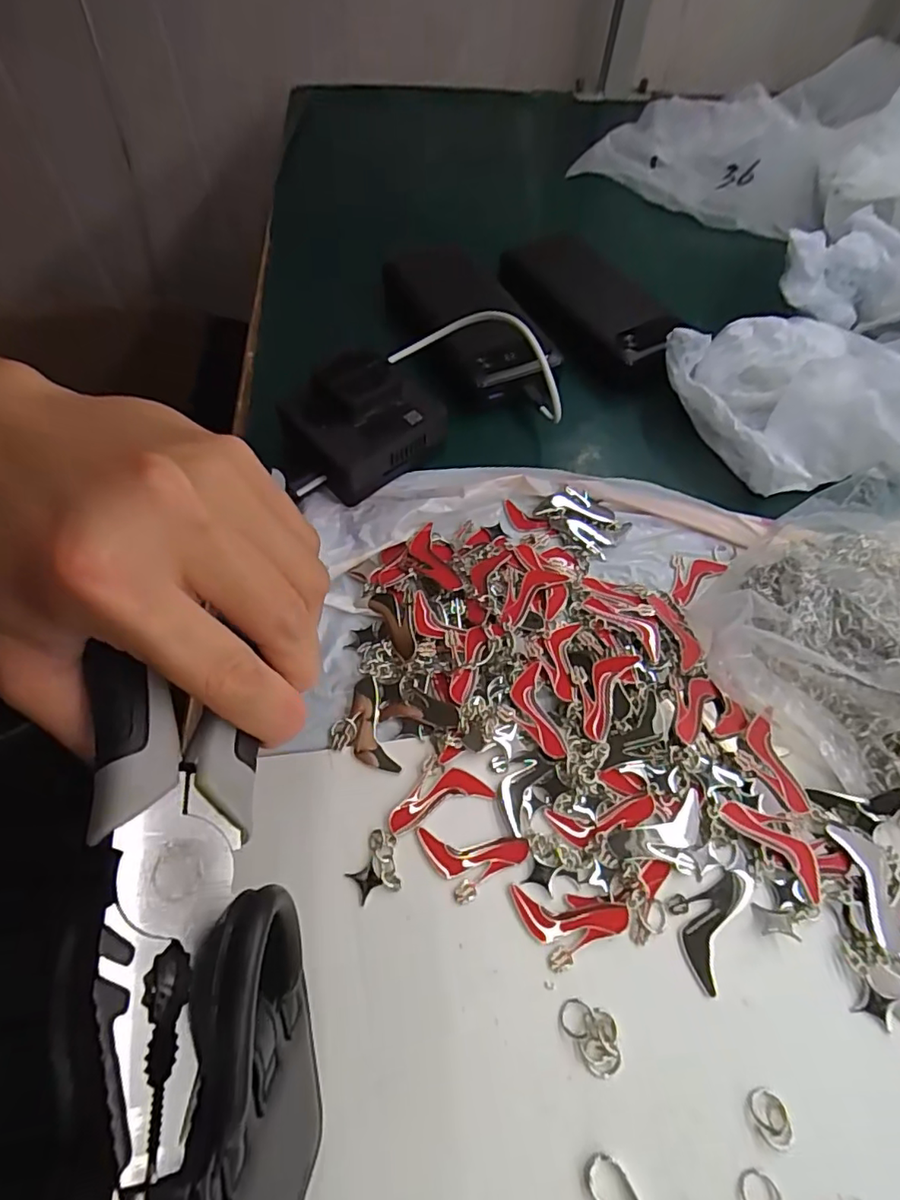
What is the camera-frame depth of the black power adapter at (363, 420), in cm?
33.6
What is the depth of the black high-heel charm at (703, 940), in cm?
23.1
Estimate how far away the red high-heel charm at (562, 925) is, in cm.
22.6
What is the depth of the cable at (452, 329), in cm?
34.3
